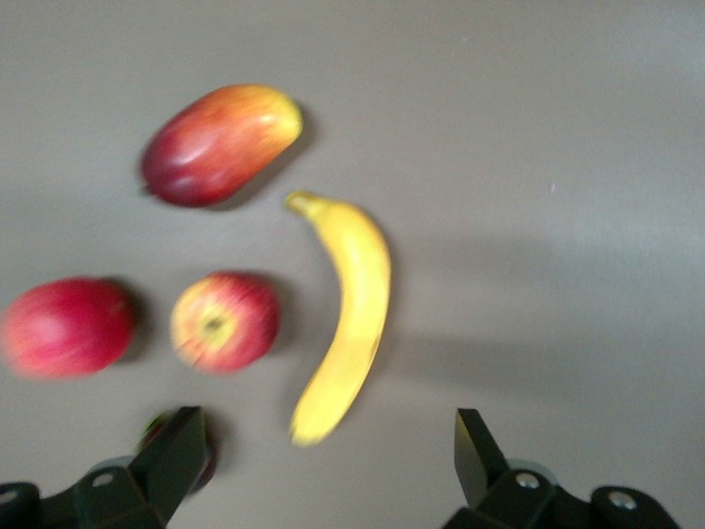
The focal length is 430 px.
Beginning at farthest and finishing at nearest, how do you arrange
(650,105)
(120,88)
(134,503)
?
(120,88), (650,105), (134,503)

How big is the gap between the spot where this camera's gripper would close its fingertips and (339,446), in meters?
0.205

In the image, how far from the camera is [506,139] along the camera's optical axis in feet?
1.059

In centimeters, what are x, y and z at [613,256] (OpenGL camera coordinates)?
(19.6, 1.0, -32.4)

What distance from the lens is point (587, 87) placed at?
316mm

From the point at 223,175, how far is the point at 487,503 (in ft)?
0.846

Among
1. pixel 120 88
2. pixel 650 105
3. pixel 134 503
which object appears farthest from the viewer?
pixel 120 88

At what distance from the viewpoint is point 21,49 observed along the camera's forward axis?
0.341 m

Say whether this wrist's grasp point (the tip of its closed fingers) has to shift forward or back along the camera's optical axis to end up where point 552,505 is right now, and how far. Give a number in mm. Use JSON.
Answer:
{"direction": "back", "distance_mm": 67}

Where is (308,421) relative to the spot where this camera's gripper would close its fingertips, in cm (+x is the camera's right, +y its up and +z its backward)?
(-2.5, -5.2, -15.5)

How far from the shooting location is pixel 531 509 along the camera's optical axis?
9.4 cm

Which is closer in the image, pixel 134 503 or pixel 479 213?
pixel 134 503

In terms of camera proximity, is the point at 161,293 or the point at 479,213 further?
the point at 161,293

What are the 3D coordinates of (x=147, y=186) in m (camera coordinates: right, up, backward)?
(-0.149, 0.059, -0.302)

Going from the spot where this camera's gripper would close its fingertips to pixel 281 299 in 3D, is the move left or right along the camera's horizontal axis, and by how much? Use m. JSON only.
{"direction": "left", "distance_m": 0.050}

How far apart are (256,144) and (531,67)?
0.212 meters

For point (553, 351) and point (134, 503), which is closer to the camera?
point (134, 503)

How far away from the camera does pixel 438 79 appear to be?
0.323 m

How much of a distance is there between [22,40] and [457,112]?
0.351 meters

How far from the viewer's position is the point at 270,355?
0.349 meters

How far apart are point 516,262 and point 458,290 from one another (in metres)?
0.049

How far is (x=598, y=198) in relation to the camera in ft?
1.055

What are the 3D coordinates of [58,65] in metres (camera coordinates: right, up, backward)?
(-0.239, 0.164, -0.341)

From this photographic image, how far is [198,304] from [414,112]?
0.211 metres

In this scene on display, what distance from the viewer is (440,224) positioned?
33.1 cm

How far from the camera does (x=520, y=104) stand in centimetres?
32.0

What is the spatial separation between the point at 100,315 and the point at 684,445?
1.484 ft
